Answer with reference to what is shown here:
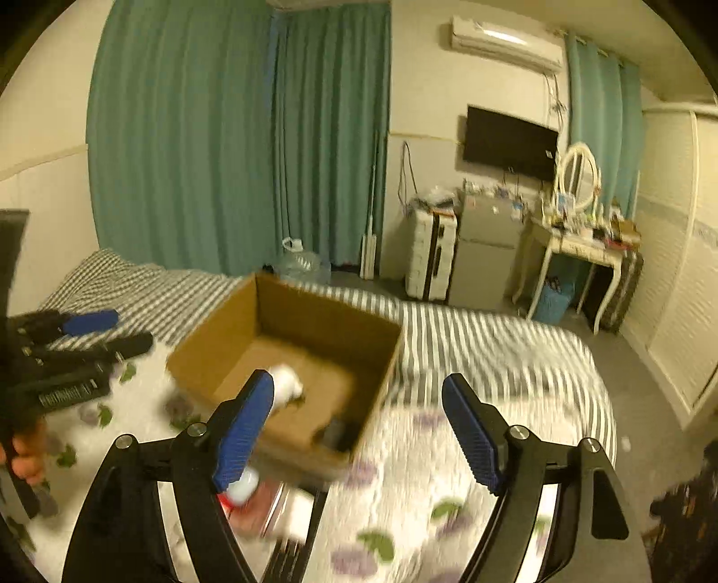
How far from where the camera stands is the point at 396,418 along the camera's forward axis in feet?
1.085

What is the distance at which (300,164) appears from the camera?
2.005 meters

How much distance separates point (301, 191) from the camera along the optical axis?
83.26 inches

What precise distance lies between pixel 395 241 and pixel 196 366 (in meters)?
1.983

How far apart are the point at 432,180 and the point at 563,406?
1894 millimetres

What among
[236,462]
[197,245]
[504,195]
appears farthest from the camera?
[504,195]

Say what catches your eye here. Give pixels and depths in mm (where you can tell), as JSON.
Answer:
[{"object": "open cardboard box", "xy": [216, 354], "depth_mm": 326}, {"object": "white bottle", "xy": [287, 381], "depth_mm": 330}, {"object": "red band", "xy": [225, 503]}]

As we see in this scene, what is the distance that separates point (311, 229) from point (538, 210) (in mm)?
1819

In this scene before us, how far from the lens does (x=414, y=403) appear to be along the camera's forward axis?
338 millimetres

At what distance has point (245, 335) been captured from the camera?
0.387m

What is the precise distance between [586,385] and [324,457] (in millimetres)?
382

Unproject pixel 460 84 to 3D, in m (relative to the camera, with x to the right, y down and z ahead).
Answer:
(0.734, -1.569, 1.440)

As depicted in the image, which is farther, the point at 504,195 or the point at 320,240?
the point at 320,240

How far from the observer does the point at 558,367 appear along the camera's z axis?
1.067ft

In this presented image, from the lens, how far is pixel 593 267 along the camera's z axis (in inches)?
64.03

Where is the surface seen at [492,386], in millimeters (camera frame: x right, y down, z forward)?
(174, 112, 320)

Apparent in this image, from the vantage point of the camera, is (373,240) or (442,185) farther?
(373,240)

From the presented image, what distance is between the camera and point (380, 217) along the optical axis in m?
2.074
